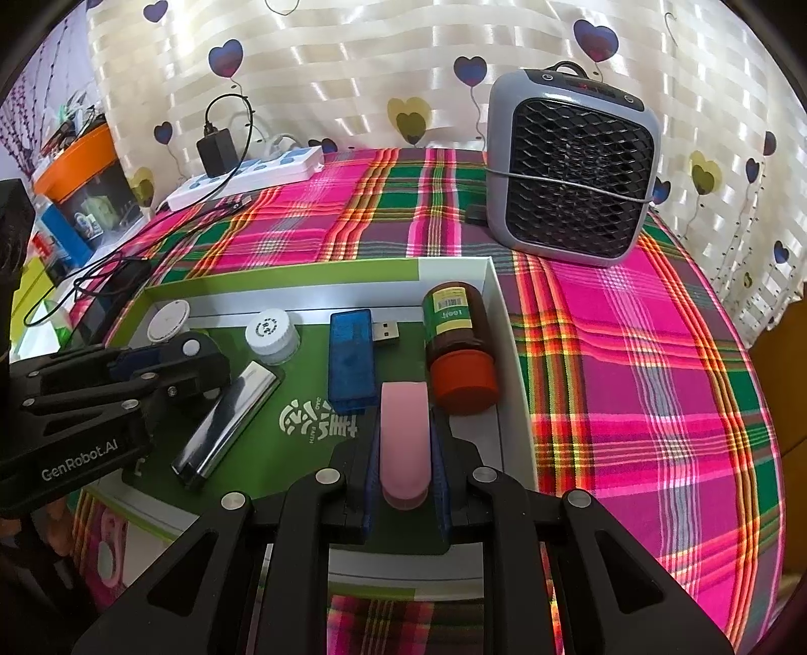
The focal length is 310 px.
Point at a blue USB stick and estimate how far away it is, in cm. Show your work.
Pixel: (351, 360)
Edge pixels: (328, 362), (374, 362)
Size in the image = 374 - 328 = 46 px
Real size ≈ 2.2 cm
Depth = focal length * real size / size in the image = 310 * 2.2 / 46 = 14.8 cm
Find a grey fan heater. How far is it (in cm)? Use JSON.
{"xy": [570, 171], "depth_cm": 14.5}
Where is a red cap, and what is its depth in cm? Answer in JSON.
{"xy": [465, 383], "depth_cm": 11.6}
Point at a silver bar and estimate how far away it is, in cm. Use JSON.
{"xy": [227, 418], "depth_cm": 13.1}
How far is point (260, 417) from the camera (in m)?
0.14
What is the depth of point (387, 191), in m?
0.29
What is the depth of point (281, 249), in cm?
23.5
